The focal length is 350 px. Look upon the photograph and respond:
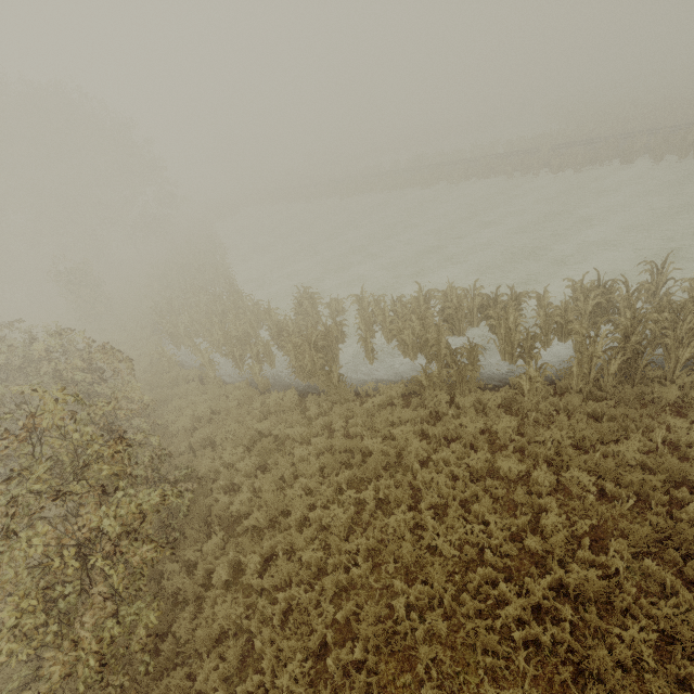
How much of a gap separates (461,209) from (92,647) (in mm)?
28479

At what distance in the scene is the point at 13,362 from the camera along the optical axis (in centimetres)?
970

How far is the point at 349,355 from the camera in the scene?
1322 cm

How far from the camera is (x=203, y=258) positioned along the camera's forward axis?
25.0m

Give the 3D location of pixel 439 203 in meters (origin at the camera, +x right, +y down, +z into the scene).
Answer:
(7.76, -12.02, 29.03)

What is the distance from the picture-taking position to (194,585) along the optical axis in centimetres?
696

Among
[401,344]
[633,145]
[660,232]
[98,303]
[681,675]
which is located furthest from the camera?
[633,145]

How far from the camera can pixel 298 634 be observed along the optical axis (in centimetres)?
593

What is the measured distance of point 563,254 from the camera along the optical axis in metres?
16.5

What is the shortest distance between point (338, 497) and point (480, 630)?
3.53 meters

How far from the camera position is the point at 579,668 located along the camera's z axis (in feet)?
16.3

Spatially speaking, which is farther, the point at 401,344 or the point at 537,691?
the point at 401,344

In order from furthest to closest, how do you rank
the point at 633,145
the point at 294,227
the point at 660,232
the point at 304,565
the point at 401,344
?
the point at 294,227 → the point at 633,145 → the point at 660,232 → the point at 401,344 → the point at 304,565

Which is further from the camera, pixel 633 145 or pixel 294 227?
pixel 294 227

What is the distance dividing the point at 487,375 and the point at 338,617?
722 centimetres

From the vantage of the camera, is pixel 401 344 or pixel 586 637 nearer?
pixel 586 637

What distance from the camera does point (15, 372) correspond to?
1008cm

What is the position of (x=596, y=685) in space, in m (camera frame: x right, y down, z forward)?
(3.28, 4.45, 4.56)

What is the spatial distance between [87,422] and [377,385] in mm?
7468

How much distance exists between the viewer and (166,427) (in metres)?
11.5
